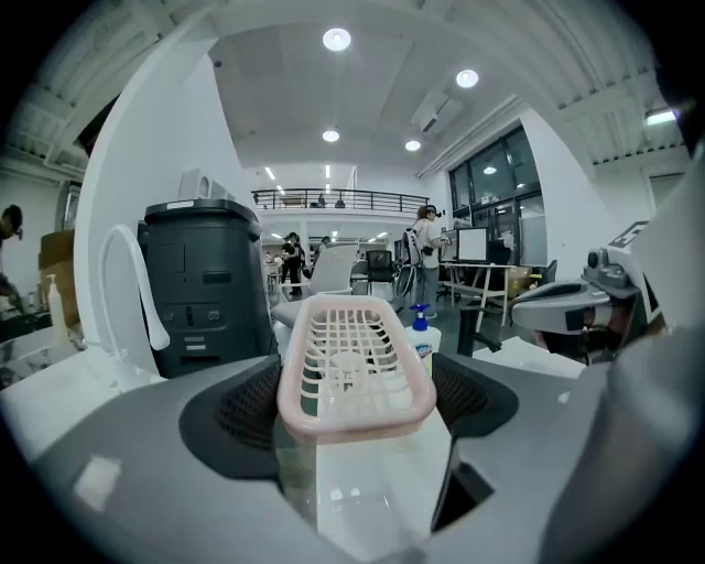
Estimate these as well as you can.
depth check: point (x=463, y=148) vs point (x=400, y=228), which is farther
That's point (x=400, y=228).
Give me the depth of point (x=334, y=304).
0.15 m or so.
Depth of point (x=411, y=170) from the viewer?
Maybe 5.60 m.
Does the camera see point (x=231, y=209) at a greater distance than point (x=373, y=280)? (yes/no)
No.
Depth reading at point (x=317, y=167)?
Maybe 5.12 m.
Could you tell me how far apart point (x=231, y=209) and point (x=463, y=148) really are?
Straight line: 5.99 m.
